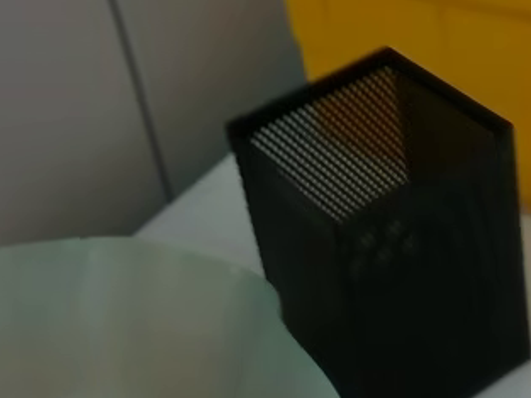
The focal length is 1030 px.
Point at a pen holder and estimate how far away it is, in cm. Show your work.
Location: (377, 173)
Edges: (328, 77), (477, 391)
Size in pixels = √((477 − 328)² + (391 − 77)²) = 348 px
Actual size ≈ 12.6 cm
Depth = focal length × actual size ÷ size in pixels = 1030 × 12.6 ÷ 348 = 37.3 cm
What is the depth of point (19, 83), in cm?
46.1
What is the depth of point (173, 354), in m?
0.390
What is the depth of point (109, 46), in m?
0.504
